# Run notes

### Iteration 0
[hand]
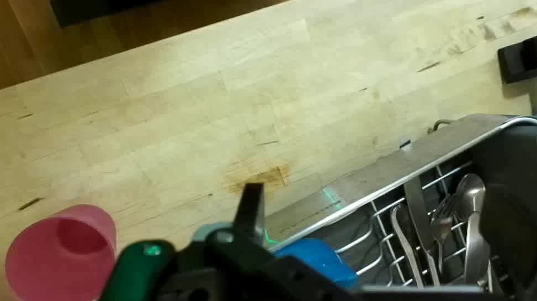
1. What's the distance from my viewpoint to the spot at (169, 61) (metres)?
0.41 m.

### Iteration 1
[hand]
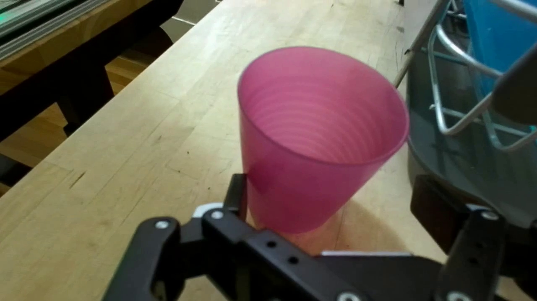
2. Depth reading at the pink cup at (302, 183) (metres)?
0.13 m.
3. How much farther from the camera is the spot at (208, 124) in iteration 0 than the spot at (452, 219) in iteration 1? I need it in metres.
0.30 m.
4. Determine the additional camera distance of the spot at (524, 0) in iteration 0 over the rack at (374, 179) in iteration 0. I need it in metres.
0.12 m.

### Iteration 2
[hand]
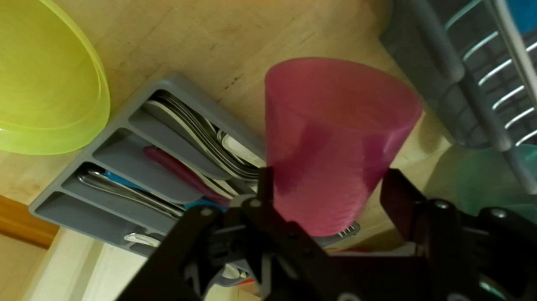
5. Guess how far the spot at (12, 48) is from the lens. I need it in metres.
0.26 m.
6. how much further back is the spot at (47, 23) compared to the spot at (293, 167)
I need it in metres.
0.10 m.
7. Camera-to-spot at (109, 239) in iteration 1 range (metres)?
0.17 m.
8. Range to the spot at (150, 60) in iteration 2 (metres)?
0.27 m.
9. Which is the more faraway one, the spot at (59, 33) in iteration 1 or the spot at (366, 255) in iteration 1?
The spot at (59, 33) in iteration 1.
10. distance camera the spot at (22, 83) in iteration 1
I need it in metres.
0.38 m.
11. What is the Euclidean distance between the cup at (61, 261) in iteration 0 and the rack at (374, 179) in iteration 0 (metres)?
0.30 m.
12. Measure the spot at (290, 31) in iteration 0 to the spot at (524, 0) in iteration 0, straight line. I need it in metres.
0.30 m.
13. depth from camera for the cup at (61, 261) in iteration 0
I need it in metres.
0.40 m.
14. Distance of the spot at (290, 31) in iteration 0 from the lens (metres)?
0.43 m.
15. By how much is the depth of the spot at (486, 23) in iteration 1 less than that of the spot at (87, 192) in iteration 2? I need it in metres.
0.18 m.
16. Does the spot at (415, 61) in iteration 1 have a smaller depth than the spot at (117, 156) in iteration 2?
Yep.
